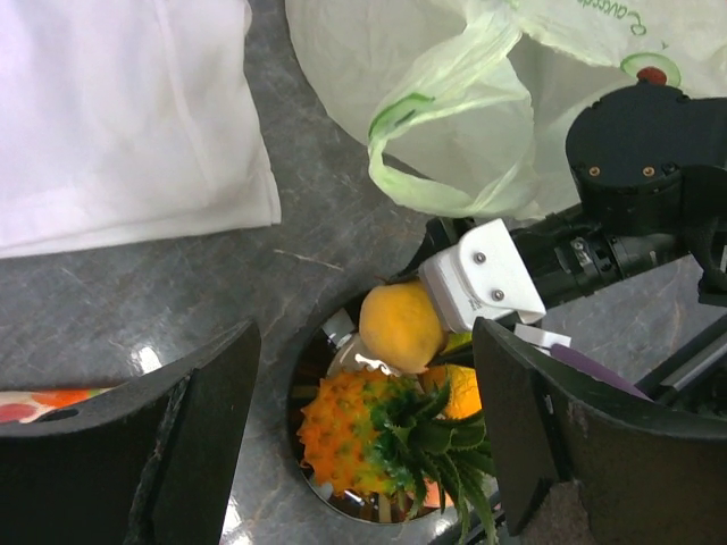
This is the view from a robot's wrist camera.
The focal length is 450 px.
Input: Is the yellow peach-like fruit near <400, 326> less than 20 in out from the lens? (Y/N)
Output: Y
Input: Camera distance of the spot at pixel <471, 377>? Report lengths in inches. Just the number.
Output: 15.6
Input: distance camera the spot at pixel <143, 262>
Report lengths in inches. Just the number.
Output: 14.5
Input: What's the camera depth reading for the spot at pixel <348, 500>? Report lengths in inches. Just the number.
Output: 15.6
